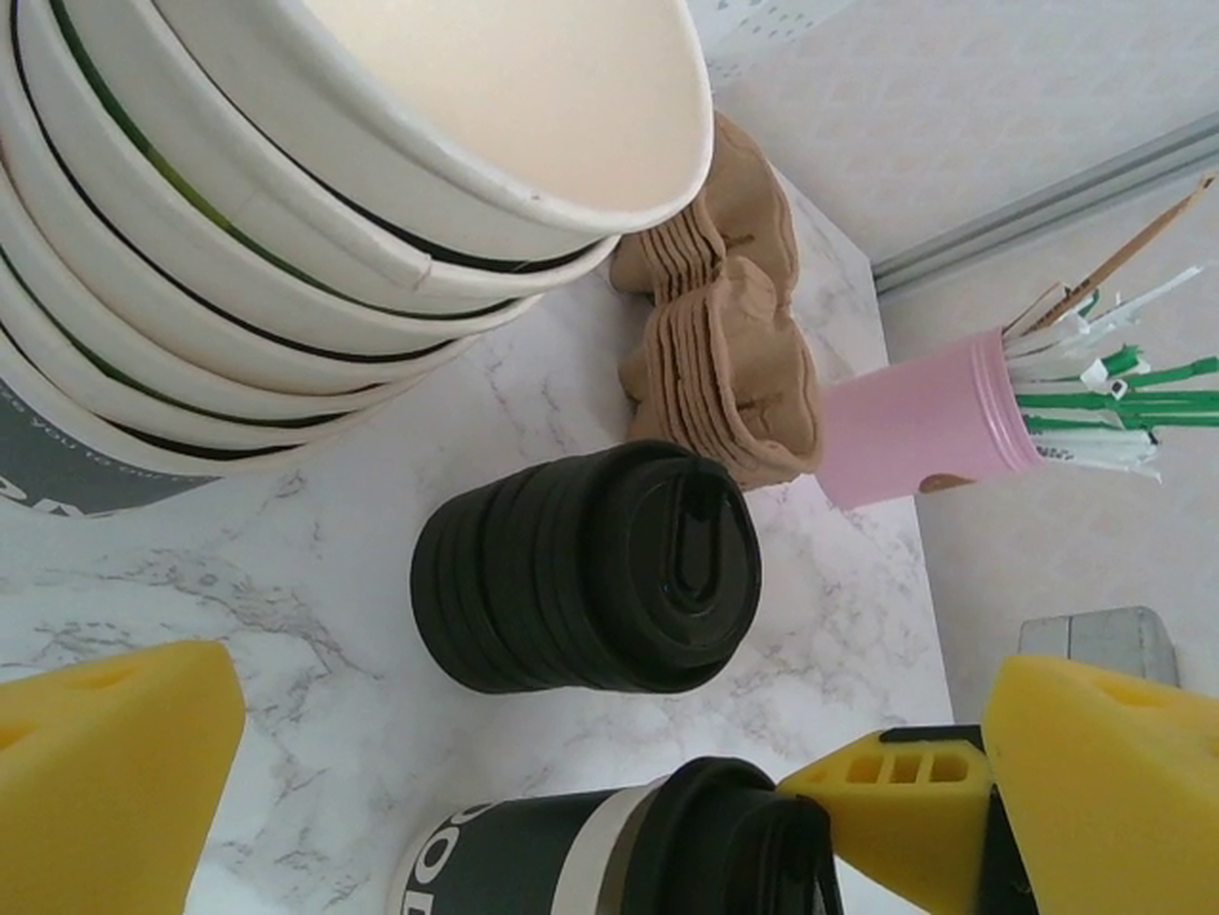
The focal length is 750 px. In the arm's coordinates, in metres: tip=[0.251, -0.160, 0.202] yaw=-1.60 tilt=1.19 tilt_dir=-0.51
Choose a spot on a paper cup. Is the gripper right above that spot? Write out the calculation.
Paper cup: pixel (200, 134)
Where the gripper would land: (113, 746)
Gap right in the picture ≈ -0.061 m (measured parallel to the ground, though from here the point appears right of the landing spot)
Gap up in the picture ≈ 0.049 m
Picture right, in the arm's axes = (cos(yaw), sin(yaw)) = (cos(-1.60), sin(-1.60)) = (-0.029, -1.000)
Picture up, in the arm's axes = (-sin(yaw), cos(yaw)) = (1.000, -0.029)
Move = gap right × picture right + gap up × picture up = -0.061 × (-0.029, -1.000) + 0.049 × (1.000, -0.029) = (0.051, 0.060) m
Target = tip + move = (0.251, -0.160) + (0.051, 0.060) = (0.302, -0.100) m
Distance to move = √(0.051² + 0.060²) = 0.079 m
Lined up (within 0.02 m)? 0.079 ≥ 0.02, so no
